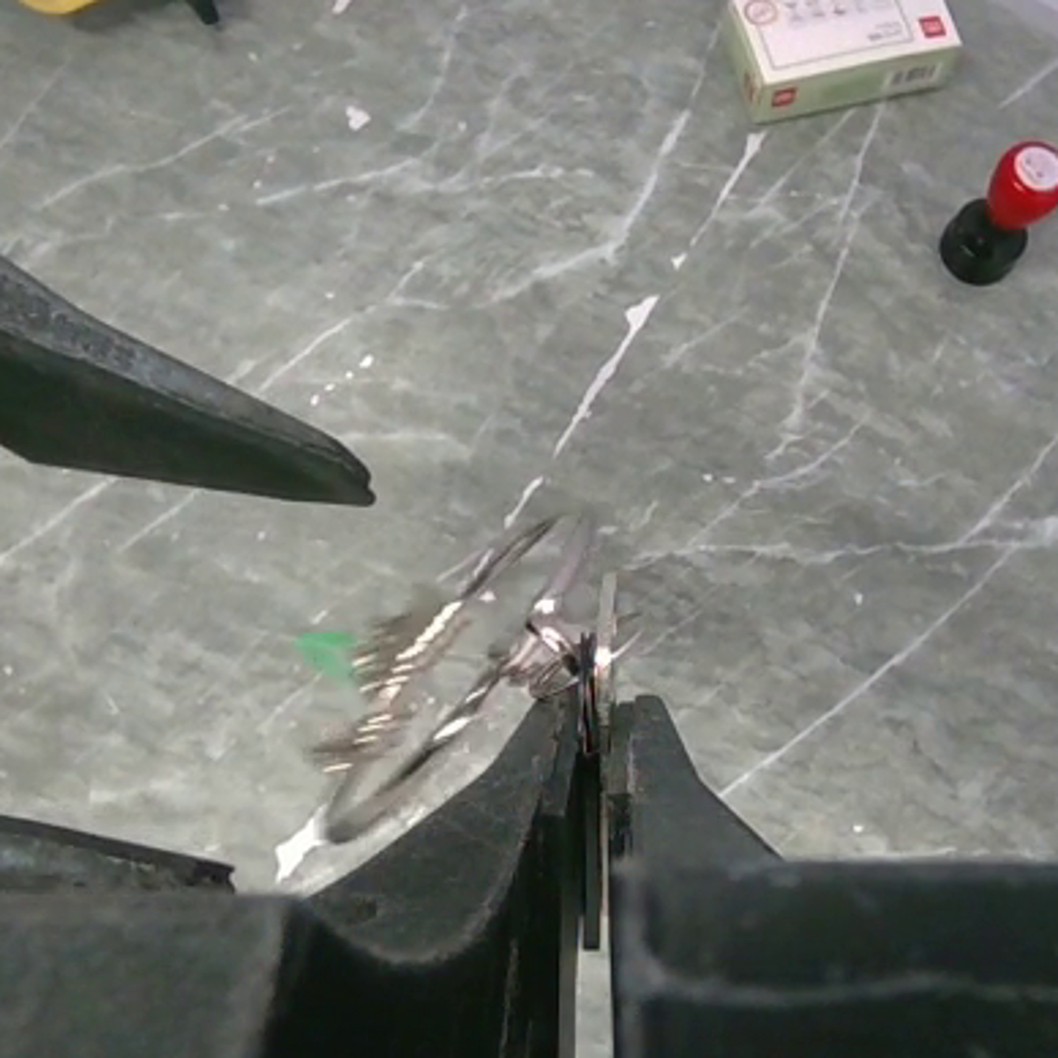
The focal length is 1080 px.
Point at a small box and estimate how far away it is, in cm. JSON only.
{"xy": [846, 39], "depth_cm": 55.0}
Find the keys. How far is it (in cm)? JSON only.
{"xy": [380, 707], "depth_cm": 47.9}
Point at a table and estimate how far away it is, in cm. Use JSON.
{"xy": [903, 563], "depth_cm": 52.5}
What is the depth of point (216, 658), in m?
0.48
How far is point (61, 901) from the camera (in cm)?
3.4
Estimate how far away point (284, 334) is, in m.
0.52
